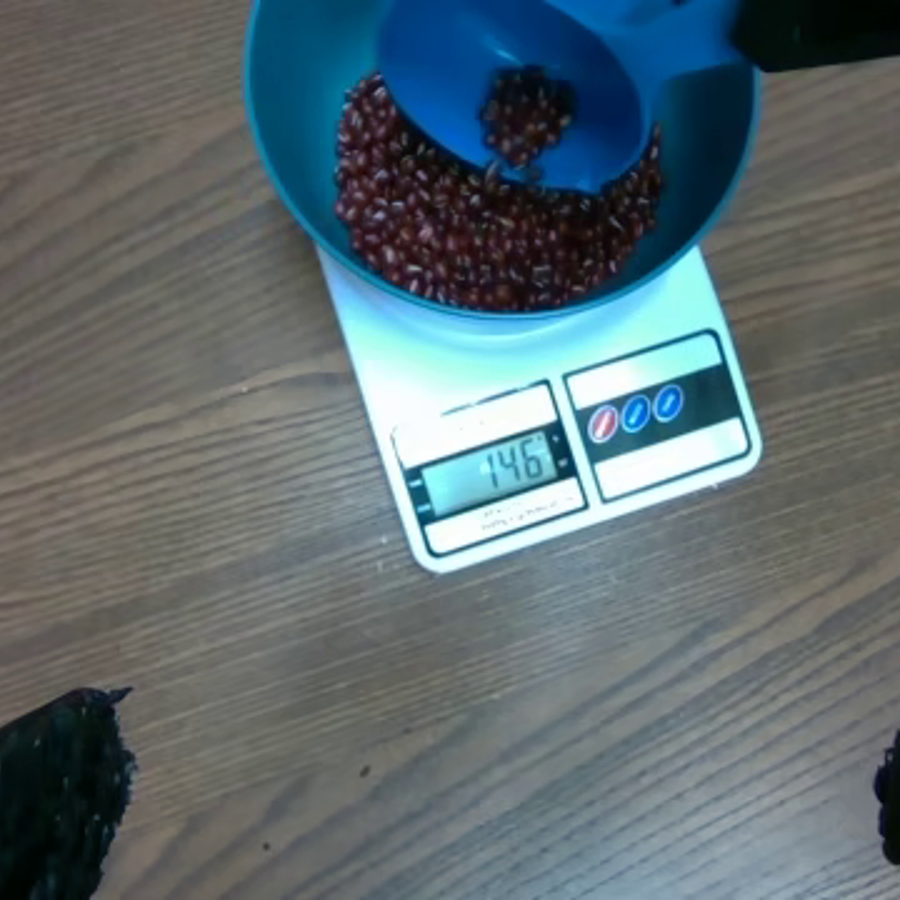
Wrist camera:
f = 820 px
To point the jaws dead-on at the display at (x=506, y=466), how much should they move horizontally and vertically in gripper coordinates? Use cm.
0.6 centimeters left, 8.0 centimeters down

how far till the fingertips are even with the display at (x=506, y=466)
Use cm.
roughly 22.7 centimeters

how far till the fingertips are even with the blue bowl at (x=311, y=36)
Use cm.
roughly 25.3 centimeters

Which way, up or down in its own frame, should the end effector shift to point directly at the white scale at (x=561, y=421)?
down

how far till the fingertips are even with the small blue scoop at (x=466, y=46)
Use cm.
roughly 24.7 centimeters

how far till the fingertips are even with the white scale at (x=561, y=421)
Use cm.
roughly 23.7 centimeters

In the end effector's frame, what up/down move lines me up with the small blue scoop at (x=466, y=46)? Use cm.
7.6 centimeters up

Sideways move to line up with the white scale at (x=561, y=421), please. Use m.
0.016 meters right

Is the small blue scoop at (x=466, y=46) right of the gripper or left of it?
left

